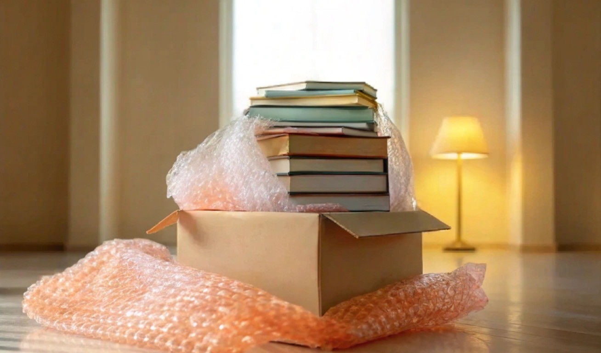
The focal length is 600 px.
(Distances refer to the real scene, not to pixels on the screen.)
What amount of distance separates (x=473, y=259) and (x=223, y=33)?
2.26m

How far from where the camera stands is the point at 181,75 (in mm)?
4066

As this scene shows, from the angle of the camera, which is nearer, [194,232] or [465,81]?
[194,232]

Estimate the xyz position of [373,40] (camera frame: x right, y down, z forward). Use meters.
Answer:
(0.51, -0.95, 4.18)

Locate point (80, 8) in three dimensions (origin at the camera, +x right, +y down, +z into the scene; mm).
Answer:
(-1386, -1062, 3758)

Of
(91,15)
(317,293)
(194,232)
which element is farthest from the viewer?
(91,15)

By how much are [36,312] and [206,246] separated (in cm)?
37

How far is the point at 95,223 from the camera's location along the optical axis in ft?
12.2

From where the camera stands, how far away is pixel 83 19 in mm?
3762

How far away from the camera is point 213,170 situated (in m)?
1.21

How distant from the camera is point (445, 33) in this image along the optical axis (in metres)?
4.09

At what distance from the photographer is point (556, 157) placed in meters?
4.04

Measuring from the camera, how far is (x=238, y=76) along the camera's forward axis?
416 cm

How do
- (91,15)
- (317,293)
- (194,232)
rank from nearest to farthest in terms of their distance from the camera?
(317,293) < (194,232) < (91,15)

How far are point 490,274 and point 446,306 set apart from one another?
4.23 ft

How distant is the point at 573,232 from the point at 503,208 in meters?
0.50

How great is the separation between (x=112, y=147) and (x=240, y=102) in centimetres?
91

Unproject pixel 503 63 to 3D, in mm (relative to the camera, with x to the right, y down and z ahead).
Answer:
(1391, -775, 4078)

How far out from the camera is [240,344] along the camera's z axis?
84 centimetres

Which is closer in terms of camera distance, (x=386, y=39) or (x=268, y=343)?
(x=268, y=343)

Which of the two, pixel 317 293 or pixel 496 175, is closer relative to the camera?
pixel 317 293

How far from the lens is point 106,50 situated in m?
3.82

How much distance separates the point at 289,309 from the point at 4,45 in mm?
3769
